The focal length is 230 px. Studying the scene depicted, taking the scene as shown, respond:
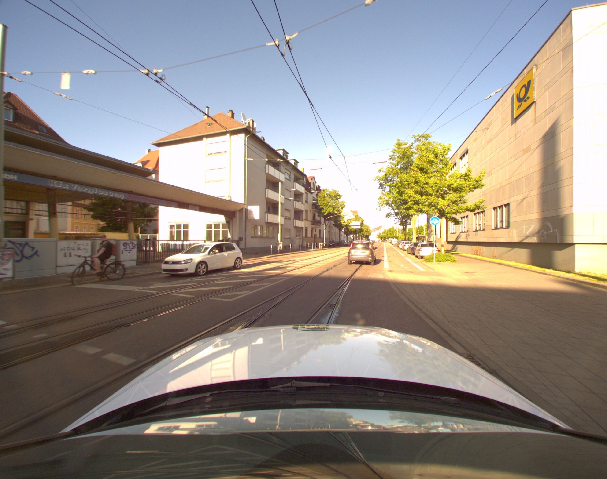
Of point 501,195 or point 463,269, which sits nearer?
point 463,269

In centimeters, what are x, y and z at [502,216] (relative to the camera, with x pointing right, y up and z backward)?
(1421, 159, -1660)

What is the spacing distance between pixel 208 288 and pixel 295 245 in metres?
22.4

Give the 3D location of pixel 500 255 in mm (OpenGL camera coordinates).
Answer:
(14247, -1305, -16796)

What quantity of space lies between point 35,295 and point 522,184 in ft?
73.4

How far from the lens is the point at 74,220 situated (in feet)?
169

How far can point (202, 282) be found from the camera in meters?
7.98

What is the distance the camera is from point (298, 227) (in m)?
37.0

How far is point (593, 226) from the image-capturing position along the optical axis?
9.88 meters

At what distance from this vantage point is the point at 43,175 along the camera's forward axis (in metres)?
9.91

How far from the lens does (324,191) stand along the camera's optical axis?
1626 inches

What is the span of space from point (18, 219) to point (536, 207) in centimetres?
3392

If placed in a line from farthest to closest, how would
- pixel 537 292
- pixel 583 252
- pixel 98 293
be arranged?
pixel 583 252 > pixel 537 292 > pixel 98 293

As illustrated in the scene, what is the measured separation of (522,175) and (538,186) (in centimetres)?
183

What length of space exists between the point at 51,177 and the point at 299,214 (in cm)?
3053

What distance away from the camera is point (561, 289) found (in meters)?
7.23

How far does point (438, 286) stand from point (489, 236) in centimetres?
1464

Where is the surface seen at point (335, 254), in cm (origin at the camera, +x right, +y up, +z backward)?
(283, -167, -2295)

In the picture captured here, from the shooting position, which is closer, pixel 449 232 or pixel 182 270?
pixel 182 270

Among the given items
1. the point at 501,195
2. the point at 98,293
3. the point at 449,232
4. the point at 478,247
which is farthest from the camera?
the point at 449,232

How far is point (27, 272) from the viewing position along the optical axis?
8653 millimetres

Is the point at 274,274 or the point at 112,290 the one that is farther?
the point at 274,274

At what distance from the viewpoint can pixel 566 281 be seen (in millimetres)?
8374
